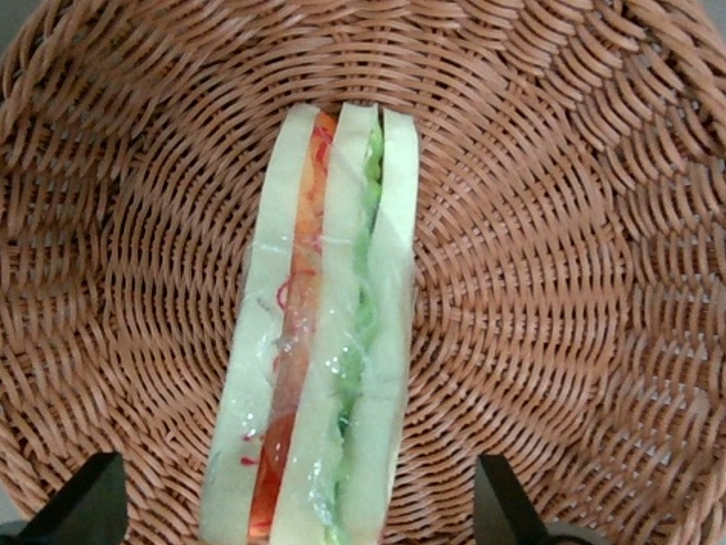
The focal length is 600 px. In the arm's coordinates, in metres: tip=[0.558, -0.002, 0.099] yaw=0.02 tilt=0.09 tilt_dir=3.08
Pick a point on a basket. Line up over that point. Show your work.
Basket: at (611, 245)
Spot straight below the gripper: (304, 462)
Offset right in the picture ≈ 0.108 m
Offset up in the picture ≈ 0.050 m
Picture right, in the arm's axes = (cos(yaw), sin(yaw)) = (cos(0.02), sin(0.02)) = (1.000, 0.020)
Picture up, in the arm's axes = (-sin(yaw), cos(yaw)) = (-0.020, 1.000)
Move = offset right × picture right + offset up × picture up = 0.108 × (1.000, 0.020) + 0.050 × (-0.020, 1.000) = (0.107, 0.052) m
Goal = tip + move = (0.558, -0.002) + (0.107, 0.052) = (0.665, 0.050) m
Distance to move = √(0.107² + 0.052²) = 0.119 m
Lined up already (within 0.02 m)? 0.119 ≥ 0.02, so no
